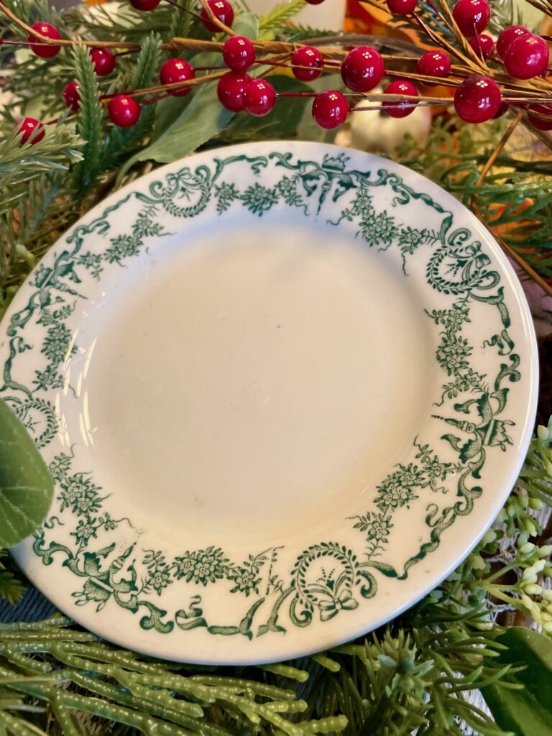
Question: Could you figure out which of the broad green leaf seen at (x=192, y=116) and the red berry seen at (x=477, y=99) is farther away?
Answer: I'd go with the broad green leaf.

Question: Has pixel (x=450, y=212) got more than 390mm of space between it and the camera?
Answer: No.

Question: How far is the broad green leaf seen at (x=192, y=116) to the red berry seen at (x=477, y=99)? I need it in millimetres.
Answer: ~129mm

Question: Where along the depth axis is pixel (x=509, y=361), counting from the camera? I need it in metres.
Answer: 0.27m from the camera.

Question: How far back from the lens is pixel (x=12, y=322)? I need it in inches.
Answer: I'd estimate 13in.

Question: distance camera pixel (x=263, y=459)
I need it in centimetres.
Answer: I'd say 29cm.

